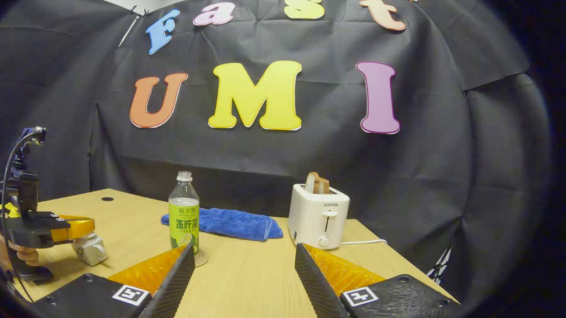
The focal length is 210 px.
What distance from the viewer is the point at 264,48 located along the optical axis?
0.77 m

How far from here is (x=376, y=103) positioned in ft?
2.09

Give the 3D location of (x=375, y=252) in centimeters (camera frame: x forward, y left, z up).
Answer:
(44.4, -25.6, -27.6)

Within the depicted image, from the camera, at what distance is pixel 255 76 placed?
75.3cm

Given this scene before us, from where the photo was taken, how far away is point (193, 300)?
0.22 m

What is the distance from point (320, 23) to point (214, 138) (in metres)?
0.79

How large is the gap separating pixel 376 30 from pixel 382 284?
104.7cm

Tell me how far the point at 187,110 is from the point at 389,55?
92.3 centimetres

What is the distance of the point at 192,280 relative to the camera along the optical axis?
28.2 centimetres

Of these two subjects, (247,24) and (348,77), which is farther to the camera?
(247,24)

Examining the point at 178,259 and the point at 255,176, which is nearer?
the point at 178,259

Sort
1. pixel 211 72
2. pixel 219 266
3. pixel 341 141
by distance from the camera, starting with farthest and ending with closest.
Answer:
pixel 211 72
pixel 341 141
pixel 219 266

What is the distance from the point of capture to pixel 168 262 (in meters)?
0.10

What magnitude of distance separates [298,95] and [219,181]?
475mm

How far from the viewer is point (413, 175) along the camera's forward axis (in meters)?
0.62

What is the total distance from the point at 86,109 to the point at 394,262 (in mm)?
1664

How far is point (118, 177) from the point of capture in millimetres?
811

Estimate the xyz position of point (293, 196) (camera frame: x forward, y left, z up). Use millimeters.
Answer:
(613, -35, -130)

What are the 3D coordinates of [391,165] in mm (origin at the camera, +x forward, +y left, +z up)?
(645, -389, -26)

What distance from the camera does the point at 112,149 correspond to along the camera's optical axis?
82.8 centimetres

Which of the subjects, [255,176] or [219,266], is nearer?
[219,266]

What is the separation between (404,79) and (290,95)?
474 mm

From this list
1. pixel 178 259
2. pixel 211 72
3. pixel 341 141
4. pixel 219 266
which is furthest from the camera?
pixel 211 72
